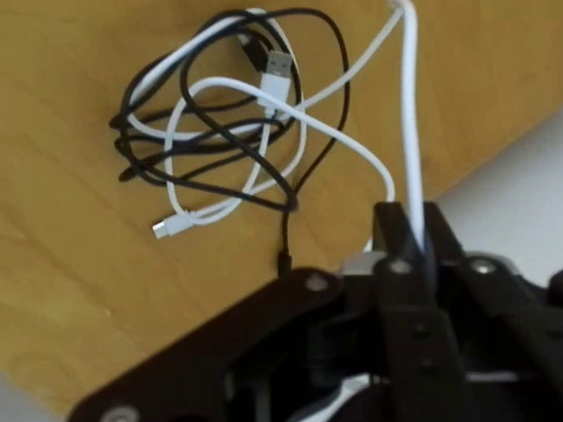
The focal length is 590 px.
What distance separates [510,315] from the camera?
0.10 m

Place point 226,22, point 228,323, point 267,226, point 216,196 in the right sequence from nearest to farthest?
point 228,323 → point 226,22 → point 216,196 → point 267,226

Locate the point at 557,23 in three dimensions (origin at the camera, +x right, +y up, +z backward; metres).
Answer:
(0.204, 0.139, -0.427)

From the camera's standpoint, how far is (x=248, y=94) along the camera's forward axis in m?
0.34

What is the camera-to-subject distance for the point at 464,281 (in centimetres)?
12.3

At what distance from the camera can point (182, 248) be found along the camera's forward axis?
378 mm

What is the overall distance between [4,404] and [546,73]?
1.786 ft

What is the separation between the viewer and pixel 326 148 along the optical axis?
38.6 cm

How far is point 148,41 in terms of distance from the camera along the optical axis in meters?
0.30

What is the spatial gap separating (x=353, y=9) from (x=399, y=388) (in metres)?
0.30

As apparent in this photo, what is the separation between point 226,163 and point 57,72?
0.360 feet

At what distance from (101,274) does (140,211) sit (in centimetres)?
4.7

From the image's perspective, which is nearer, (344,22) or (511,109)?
(344,22)

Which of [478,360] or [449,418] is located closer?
[449,418]

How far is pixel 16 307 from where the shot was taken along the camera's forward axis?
1.134 ft

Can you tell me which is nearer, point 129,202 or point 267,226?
point 129,202

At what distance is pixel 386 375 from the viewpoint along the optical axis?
0.09 m

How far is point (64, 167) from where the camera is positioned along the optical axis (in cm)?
31.5

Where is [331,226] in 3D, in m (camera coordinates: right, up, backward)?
(0.036, -0.011, -0.427)

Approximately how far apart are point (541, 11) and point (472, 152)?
11.2 cm

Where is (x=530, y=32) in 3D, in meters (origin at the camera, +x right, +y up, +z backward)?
(0.180, 0.129, -0.419)

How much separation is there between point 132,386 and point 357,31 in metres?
0.30

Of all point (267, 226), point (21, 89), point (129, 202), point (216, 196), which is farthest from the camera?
point (267, 226)
